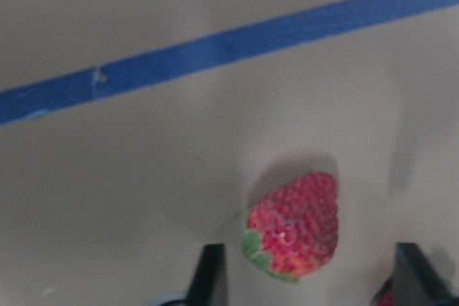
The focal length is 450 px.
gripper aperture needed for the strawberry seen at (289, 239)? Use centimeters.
Just about 3.4cm.
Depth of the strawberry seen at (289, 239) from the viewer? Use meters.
The camera is 0.143m from the strawberry seen at (289, 239).
